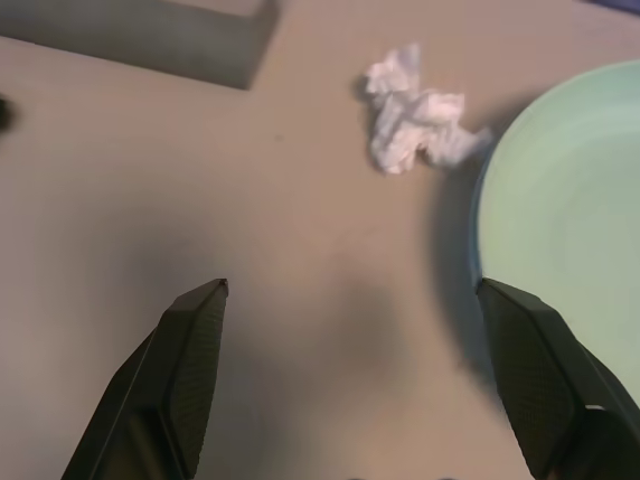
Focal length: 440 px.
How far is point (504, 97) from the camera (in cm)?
24.0
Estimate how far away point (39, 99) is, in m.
0.238
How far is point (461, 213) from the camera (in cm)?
21.2
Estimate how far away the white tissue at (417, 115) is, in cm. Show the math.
True span ≈ 4.7 cm
Edges: (371, 150), (445, 94)
Span in pixels = sqrt((445 - 371)^2 + (150 - 94)^2) = 93 px
Distance = focal length * true span / span in pixels = 440 * 4.7 / 93 = 22.2 cm
